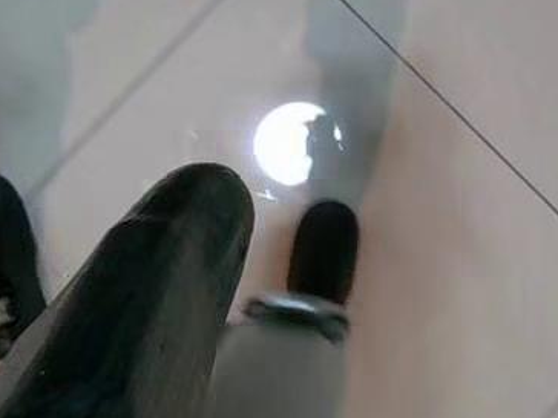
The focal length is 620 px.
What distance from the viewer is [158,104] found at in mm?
681

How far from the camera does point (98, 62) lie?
678 mm

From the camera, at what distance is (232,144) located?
2.240 feet

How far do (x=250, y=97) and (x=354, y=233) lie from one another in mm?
188

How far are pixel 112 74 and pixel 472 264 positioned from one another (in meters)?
0.444

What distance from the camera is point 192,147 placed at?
0.687m

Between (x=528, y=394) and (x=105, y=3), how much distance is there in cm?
62.6

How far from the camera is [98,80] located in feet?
2.234

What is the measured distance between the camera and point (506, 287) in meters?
0.659

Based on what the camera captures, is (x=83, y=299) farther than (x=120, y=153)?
No

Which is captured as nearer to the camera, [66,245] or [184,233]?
[184,233]

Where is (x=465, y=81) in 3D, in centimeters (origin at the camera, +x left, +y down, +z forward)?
(-19.6, -13.4, 62.2)

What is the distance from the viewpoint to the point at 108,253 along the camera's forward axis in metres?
0.073

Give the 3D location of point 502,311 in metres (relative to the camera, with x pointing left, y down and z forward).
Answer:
(-0.244, 0.113, 0.661)

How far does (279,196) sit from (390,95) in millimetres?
165

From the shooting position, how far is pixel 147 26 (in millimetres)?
668

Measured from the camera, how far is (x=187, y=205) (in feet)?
0.275

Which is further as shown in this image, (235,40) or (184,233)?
(235,40)

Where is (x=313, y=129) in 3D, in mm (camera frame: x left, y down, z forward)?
(-38, -88, 673)

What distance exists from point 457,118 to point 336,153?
0.450ft

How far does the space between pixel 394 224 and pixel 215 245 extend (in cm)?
60.3
